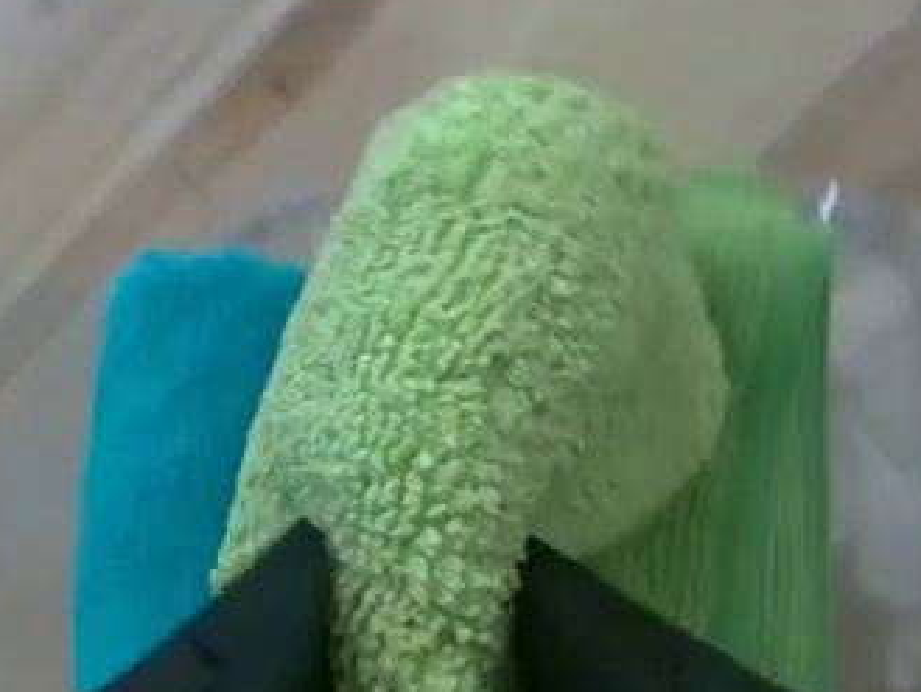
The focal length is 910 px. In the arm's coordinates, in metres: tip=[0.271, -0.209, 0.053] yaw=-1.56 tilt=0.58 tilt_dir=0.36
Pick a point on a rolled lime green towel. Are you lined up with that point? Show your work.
Rolled lime green towel: at (485, 371)
Spot straight below the gripper: (421, 566)
Gap right in the image ≈ 0.010 m
Gap up in the image ≈ 0.018 m
Image right, in the arm's axes = (cos(yaw), sin(yaw)) = (cos(-1.56), sin(-1.56)) = (0.011, -1.000)
Image up, in the arm's axes = (-sin(yaw), cos(yaw)) = (1.000, 0.011)
Move = gap right × image right + gap up × image up = 0.010 × (0.011, -1.000) + 0.018 × (1.000, 0.011) = (0.018, -0.010) m
Target = tip + move = (0.271, -0.209) + (0.018, -0.010) = (0.289, -0.219) m
Length of the move = √(0.018² + (-0.010)²) = 0.021 m
Lined up (within 0.02 m)? 0.021 ≥ 0.02, so no
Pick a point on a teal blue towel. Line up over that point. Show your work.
Teal blue towel: at (166, 444)
Spot straight below the gripper: (421, 566)
Gap right in the image ≈ -0.038 m
Gap up in the image ≈ 0.017 m
Image right, in the arm's axes = (cos(yaw), sin(yaw)) = (cos(-1.56), sin(-1.56)) = (0.011, -1.000)
Image up, in the arm's axes = (-sin(yaw), cos(yaw)) = (1.000, 0.011)
Move = gap right × image right + gap up × image up = -0.038 × (0.011, -1.000) + 0.017 × (1.000, 0.011) = (0.017, 0.038) m
Target = tip + move = (0.271, -0.209) + (0.017, 0.038) = (0.288, -0.171) m
Length of the move = √(0.017² + 0.038²) = 0.042 m
Lined up to begin with (within 0.02 m)? 0.042 ≥ 0.02, so no
